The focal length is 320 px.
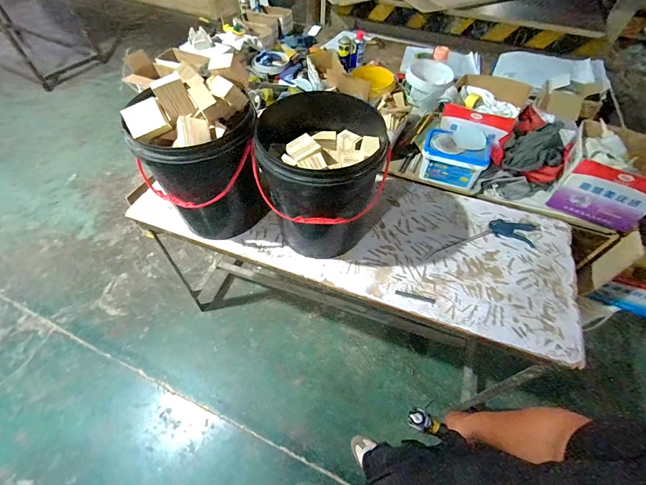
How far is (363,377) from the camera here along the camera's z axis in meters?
1.632

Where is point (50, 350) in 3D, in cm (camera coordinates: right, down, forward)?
(-149.9, 59.5, 174.3)

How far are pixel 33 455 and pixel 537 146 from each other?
2536mm

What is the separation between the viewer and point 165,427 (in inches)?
58.53

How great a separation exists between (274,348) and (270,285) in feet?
1.167

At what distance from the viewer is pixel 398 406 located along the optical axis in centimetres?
153.8

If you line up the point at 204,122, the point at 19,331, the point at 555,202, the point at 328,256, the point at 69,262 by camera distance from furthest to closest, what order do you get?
the point at 69,262 > the point at 19,331 > the point at 555,202 > the point at 328,256 > the point at 204,122

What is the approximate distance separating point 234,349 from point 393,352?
87.2 centimetres

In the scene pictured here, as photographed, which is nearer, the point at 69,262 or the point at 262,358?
the point at 262,358

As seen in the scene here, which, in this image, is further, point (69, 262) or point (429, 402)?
point (69, 262)

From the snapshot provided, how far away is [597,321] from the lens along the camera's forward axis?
143.3cm

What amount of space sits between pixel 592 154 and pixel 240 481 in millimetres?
1837

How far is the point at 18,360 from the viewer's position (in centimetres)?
171.5

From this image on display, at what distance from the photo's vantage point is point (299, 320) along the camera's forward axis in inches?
72.39

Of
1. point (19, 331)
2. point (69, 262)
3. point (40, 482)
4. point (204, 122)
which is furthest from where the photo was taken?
point (69, 262)

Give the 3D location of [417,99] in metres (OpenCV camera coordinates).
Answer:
(0.450, -0.680, 1.512)

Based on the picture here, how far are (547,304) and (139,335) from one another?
191.0 centimetres

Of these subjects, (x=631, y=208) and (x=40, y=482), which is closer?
(x=631, y=208)

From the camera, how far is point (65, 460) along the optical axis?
4.811 feet

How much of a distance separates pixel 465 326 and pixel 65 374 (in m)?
1.991

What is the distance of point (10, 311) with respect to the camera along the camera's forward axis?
188.5 centimetres

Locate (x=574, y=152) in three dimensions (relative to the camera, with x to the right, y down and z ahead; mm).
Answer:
(847, -303, 1067)

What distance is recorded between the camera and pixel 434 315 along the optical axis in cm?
90.4
